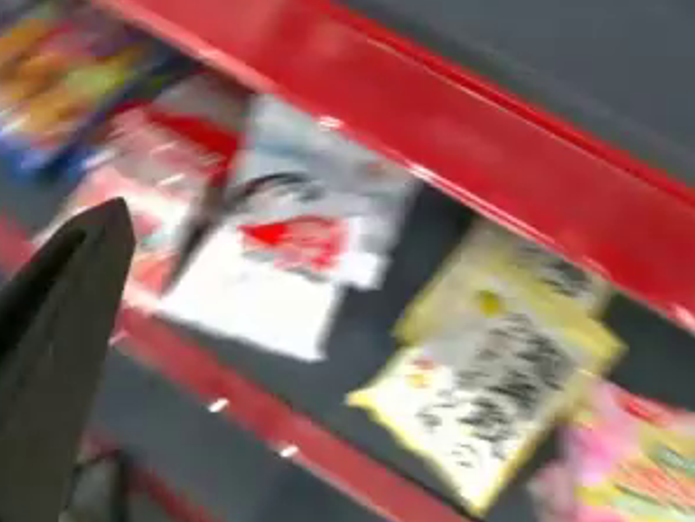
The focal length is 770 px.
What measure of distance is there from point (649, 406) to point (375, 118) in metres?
0.288

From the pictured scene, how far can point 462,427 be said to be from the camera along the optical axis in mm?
597

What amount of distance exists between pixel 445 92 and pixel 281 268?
420mm

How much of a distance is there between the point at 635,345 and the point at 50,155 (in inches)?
21.43

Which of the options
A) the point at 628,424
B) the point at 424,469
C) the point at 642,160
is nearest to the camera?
the point at 642,160

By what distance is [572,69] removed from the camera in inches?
9.34

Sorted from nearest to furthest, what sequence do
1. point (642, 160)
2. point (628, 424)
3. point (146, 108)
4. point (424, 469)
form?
point (642, 160) → point (628, 424) → point (424, 469) → point (146, 108)

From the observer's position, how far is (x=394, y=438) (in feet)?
1.993

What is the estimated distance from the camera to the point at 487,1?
251mm

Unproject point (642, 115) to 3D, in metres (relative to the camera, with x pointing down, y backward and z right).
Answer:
(-0.044, -0.229, 0.090)

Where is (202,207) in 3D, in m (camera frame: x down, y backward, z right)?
(-0.046, -0.674, -0.126)

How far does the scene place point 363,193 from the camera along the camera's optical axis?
66.2 centimetres

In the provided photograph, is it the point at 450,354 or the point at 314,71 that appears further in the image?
the point at 450,354

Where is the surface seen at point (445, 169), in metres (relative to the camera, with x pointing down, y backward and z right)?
(-0.029, -0.245, 0.032)

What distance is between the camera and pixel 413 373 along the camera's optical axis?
61.4 cm

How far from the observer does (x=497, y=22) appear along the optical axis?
246 mm

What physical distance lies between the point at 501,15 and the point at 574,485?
36.5cm

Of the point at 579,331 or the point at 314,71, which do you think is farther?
the point at 579,331

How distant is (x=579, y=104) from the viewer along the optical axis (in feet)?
0.752

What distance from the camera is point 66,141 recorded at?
0.706m

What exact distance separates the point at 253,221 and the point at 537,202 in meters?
0.441

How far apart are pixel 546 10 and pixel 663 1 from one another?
0.145 ft
